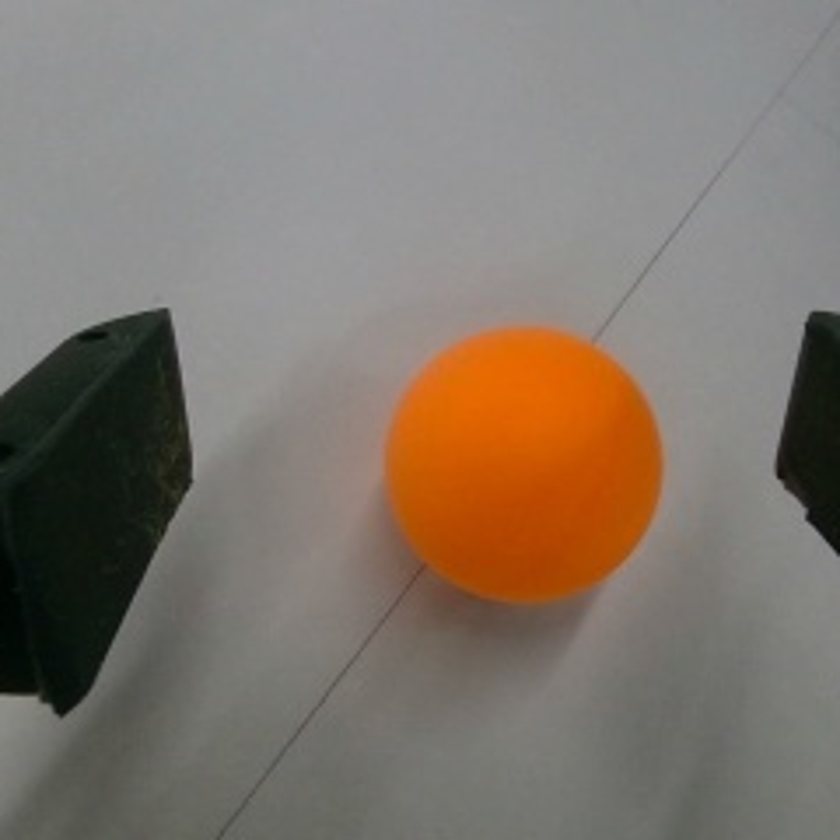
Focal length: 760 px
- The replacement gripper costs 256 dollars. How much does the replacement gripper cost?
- 256 dollars
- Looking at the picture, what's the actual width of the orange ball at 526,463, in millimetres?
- ~38mm.
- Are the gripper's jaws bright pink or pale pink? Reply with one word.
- Black
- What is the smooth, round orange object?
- It is a ball.
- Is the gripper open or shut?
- The gripper is open, with its jaws spread apart.
